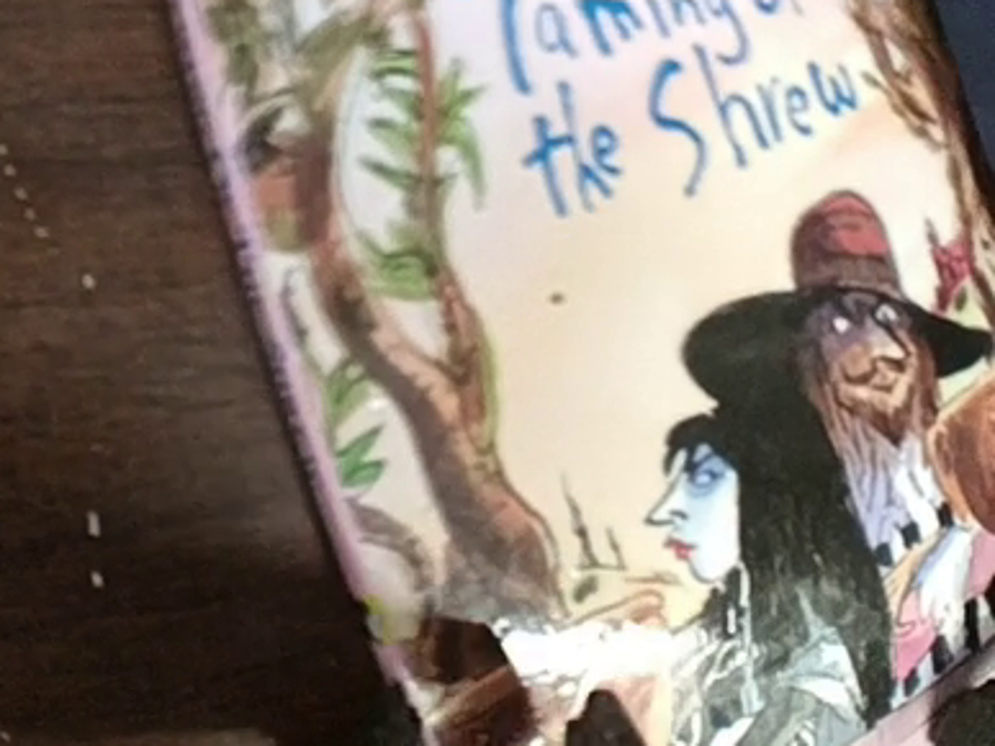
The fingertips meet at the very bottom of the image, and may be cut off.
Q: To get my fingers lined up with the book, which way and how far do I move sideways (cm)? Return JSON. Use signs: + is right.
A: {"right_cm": 1.8}
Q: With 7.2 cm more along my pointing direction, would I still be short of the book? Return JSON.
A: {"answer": false}
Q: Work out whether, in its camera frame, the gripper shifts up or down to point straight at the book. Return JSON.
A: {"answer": "up"}
